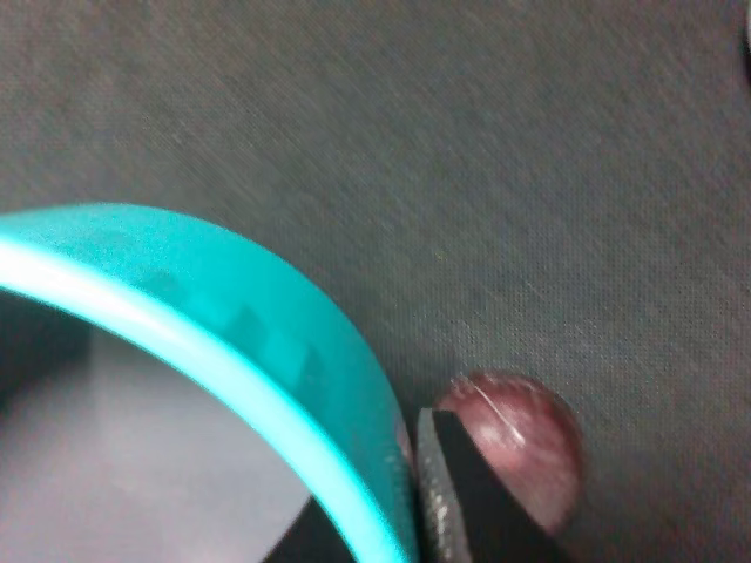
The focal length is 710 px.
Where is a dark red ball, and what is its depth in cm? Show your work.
Pixel: (522, 427)
Edges: (473, 373), (579, 496)
Span in the image = sqrt((579 - 473)**2 + (496 - 373)**2) = 162 px
True span ~ 5.3 cm
Depth = focal length * true span / span in the image = 710 * 5.3 / 162 = 23.2 cm
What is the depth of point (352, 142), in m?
0.270
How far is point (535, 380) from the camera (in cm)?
27.7
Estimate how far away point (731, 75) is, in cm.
25.7
